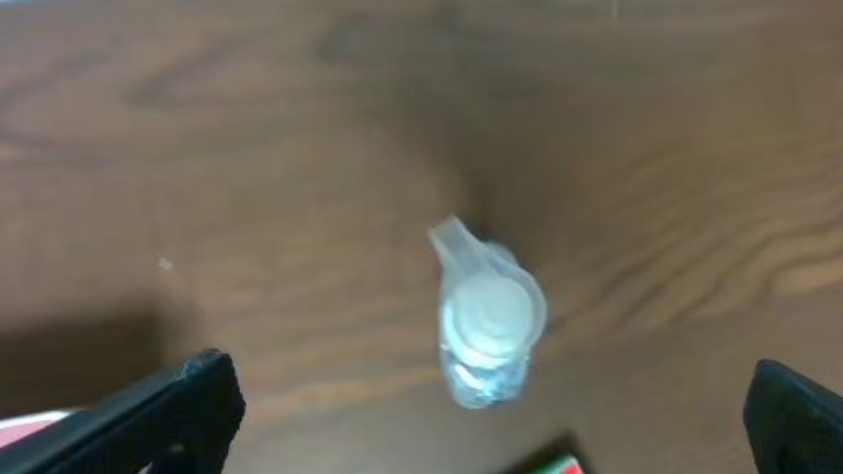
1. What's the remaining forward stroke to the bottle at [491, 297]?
approx. 9.5 cm
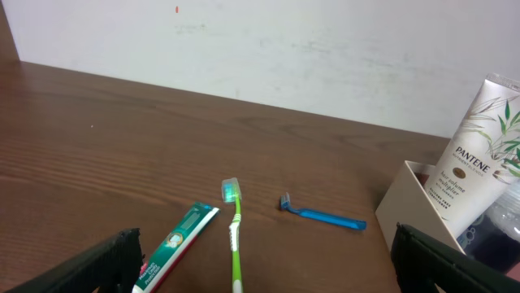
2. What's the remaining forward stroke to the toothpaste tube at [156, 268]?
approx. 8.7 cm
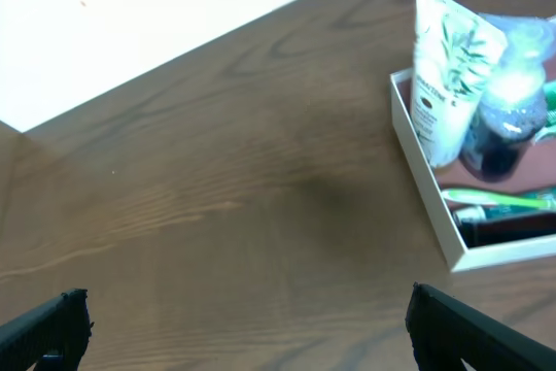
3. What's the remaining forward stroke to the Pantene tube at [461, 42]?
approx. 16.7 cm
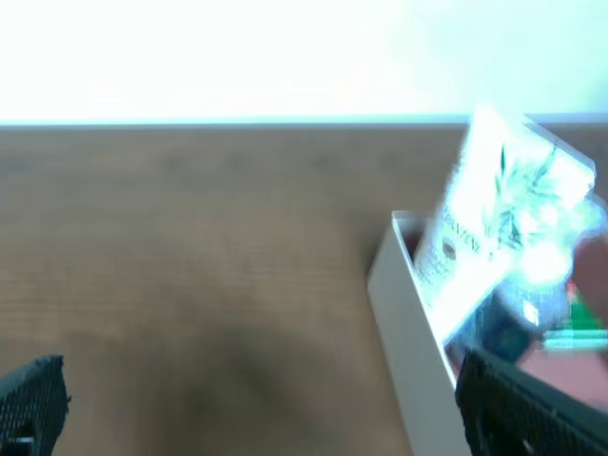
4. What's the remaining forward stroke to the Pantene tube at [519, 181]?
approx. 13.7 cm
